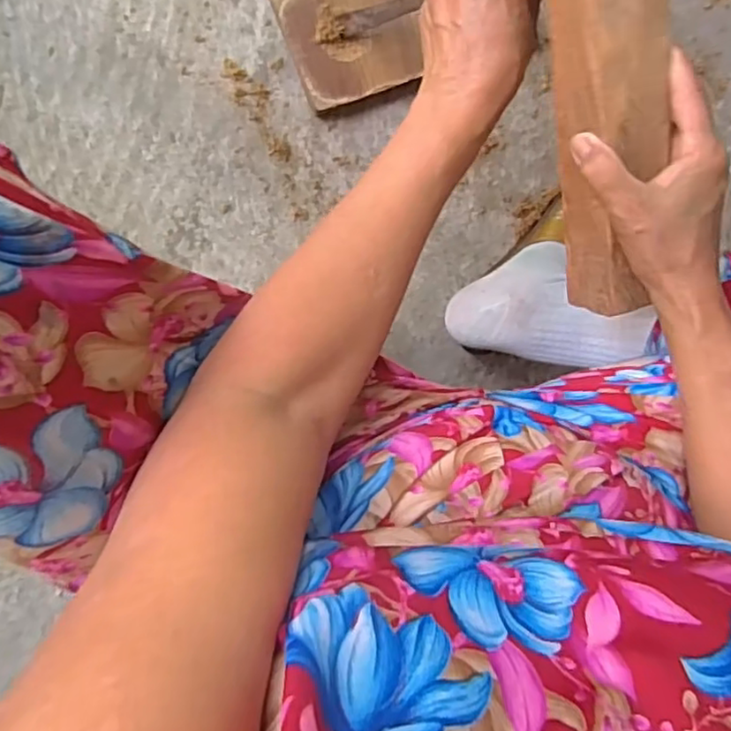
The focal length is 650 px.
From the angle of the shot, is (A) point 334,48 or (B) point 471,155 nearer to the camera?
(B) point 471,155

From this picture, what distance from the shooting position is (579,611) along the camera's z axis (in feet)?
0.824

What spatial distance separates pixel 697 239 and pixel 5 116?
1.705 ft

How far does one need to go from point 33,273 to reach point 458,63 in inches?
10.19

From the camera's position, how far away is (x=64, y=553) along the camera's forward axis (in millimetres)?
286

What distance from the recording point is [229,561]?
0.778ft

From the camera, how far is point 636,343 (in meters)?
0.476

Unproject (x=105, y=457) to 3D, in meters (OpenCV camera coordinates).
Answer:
(-0.103, 0.033, 0.271)

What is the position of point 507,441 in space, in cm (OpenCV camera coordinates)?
(7.6, 3.7, 35.0)

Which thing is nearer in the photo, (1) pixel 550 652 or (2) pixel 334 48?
(1) pixel 550 652

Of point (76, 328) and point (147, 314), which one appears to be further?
point (147, 314)

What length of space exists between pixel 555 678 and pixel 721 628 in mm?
65

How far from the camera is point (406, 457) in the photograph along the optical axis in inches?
13.61

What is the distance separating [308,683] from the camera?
7.98 inches

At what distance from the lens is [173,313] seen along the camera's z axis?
12.03 inches

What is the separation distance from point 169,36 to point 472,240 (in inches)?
12.73

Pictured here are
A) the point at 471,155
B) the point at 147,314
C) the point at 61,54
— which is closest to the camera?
the point at 147,314

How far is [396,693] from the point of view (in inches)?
8.37

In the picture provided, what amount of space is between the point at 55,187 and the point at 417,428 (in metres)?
0.387

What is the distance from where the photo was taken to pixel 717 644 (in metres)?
0.238

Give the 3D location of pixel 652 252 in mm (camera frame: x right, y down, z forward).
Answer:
(163, -66, 353)

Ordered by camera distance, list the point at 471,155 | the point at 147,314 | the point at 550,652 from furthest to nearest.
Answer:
the point at 471,155
the point at 147,314
the point at 550,652

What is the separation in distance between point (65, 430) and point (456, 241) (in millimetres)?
435
